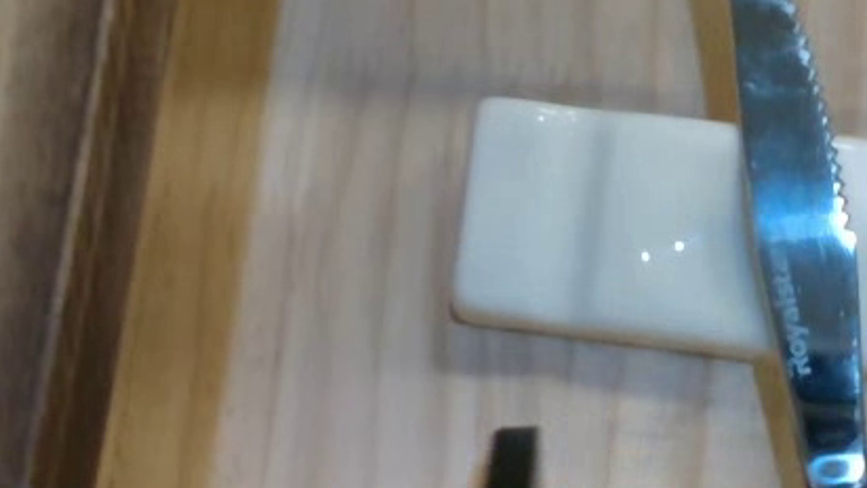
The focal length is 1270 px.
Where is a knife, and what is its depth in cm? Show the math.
Pixel: (794, 205)
Opposite edges: (761, 279), (856, 260)
Size in pixels = √((856 − 761)² + (279 − 260)²) = 97 px
Real size ≈ 1.8 cm
Distance from the camera = focal length × real size ÷ size in pixels = 1270 × 1.8 ÷ 97 = 23.6 cm
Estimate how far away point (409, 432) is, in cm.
26.3
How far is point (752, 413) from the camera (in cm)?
25.4
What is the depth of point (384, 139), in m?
0.276
